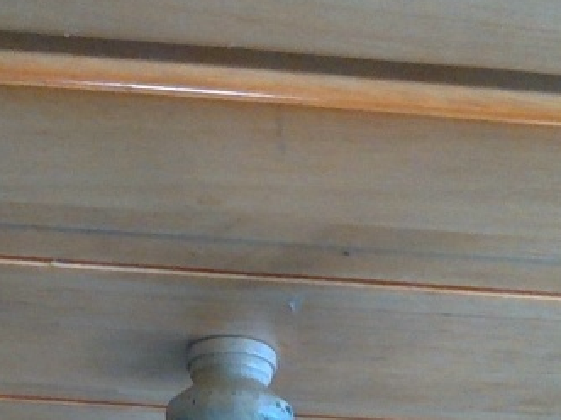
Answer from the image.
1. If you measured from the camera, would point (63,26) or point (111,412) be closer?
point (63,26)
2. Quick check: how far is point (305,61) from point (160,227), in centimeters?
3.4 centimetres
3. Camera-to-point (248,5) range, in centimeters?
7.3 centimetres
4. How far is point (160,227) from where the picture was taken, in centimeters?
9.7 centimetres
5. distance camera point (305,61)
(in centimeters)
7.8 centimetres
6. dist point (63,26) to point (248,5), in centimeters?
2.0 centimetres
